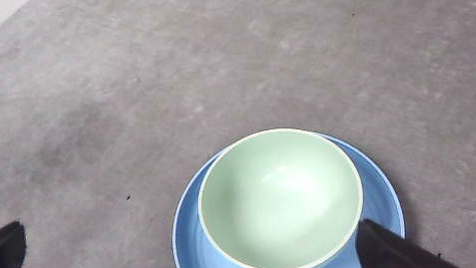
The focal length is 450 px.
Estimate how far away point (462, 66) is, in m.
0.464
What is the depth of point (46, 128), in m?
0.603
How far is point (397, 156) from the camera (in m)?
0.428
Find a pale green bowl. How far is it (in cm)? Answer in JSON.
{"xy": [281, 195], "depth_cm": 42.9}
